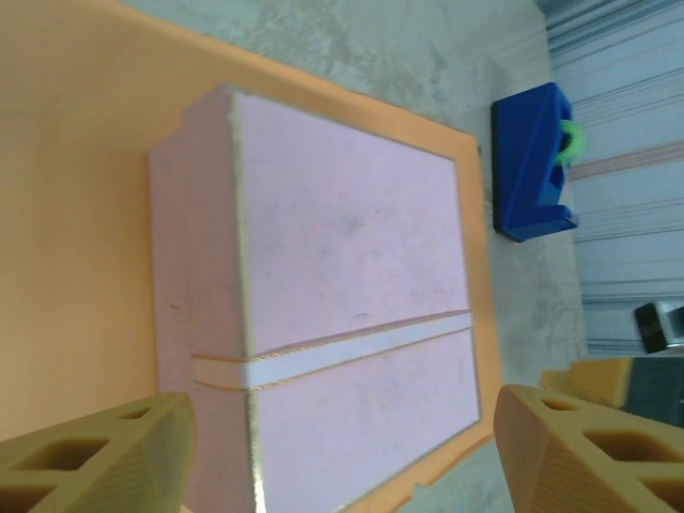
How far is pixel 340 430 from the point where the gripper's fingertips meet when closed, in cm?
6.5

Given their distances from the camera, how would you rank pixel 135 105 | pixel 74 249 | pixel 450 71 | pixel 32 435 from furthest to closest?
pixel 450 71
pixel 135 105
pixel 74 249
pixel 32 435

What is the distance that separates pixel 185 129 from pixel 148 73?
0.056 m

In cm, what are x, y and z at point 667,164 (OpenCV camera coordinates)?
(49.8, -13.5, 62.2)

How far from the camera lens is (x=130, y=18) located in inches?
7.16

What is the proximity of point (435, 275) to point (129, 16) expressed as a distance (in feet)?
0.603

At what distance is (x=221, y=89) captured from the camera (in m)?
0.133

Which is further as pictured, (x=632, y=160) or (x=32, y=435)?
(x=632, y=160)

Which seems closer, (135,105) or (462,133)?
(135,105)

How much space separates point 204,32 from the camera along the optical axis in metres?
0.208

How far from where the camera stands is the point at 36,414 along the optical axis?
14.3 centimetres

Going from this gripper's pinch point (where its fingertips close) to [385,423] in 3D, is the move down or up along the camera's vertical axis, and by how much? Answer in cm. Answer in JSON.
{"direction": "down", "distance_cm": 3.5}

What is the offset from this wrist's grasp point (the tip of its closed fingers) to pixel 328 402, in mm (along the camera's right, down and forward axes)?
(-4, 19, 55)

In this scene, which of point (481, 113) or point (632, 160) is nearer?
point (481, 113)

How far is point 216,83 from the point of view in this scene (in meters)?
0.210

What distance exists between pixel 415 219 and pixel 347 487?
0.388 ft

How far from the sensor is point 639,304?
0.645 m

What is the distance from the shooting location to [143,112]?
0.596 feet

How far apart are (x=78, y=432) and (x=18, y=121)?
0.129 metres

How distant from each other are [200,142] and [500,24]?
0.513 m

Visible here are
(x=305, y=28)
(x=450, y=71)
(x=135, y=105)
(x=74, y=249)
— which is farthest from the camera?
(x=450, y=71)

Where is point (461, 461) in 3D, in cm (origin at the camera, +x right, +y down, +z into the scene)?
(10.1, 16.9, 33.7)

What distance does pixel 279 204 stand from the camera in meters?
0.142

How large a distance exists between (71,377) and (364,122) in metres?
0.231

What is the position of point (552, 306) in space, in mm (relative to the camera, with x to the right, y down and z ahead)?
(278, 68, 536)

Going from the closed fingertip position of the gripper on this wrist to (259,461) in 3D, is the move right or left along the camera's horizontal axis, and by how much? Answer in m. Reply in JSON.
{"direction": "left", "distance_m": 0.025}

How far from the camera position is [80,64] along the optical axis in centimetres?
16.5
